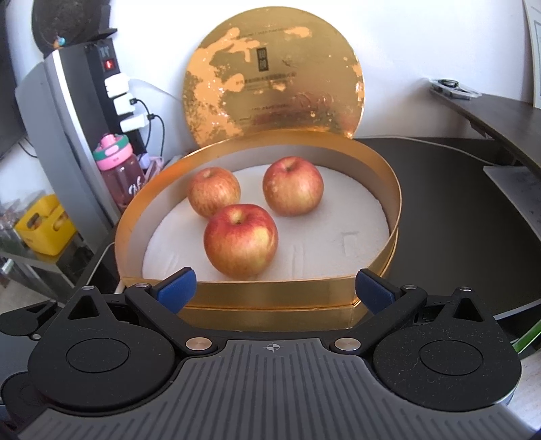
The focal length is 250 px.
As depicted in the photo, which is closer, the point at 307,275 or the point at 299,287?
the point at 299,287

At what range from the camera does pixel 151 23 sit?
16.15 inches

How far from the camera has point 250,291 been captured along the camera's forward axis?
198mm

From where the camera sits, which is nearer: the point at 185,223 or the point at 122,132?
the point at 185,223

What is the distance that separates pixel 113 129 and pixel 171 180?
26.1cm

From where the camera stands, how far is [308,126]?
443 mm

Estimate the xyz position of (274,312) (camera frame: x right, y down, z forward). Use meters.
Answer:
(-0.002, 0.086, 0.211)

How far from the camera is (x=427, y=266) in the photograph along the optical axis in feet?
0.852

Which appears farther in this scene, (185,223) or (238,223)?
(185,223)

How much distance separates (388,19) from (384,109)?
217 mm

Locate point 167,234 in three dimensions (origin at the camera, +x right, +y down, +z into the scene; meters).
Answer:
(-0.169, 0.029, 0.365)

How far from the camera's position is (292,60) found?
0.397 meters

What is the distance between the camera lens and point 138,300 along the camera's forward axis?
0.072 metres

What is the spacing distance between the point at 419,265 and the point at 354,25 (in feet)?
1.549

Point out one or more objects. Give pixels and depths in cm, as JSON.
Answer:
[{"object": "dark worktop", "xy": [450, 210], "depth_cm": 32.3}]

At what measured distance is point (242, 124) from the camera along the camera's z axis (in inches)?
18.21

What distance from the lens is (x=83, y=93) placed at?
382 mm

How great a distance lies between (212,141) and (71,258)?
613 millimetres
